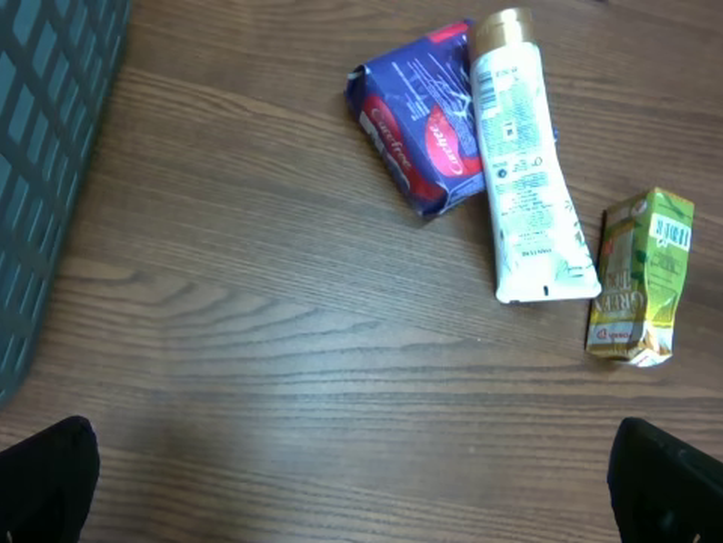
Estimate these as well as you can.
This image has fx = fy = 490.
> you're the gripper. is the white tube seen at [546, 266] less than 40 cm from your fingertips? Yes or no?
Yes
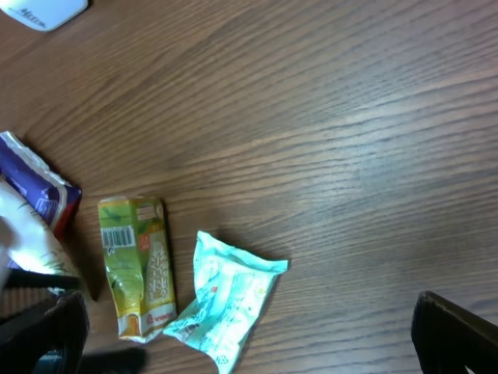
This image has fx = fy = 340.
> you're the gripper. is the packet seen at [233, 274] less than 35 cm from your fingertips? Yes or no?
Yes
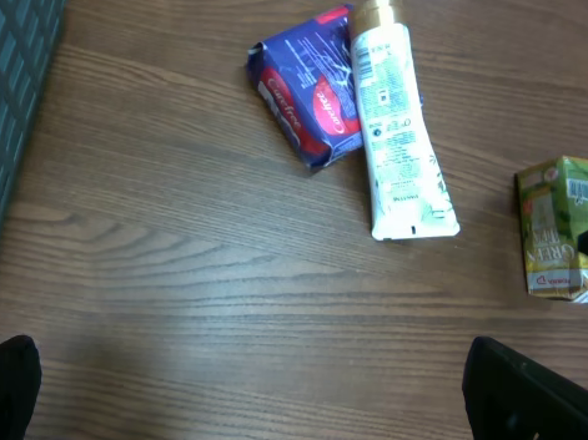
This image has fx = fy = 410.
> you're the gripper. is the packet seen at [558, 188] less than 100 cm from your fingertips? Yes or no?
Yes
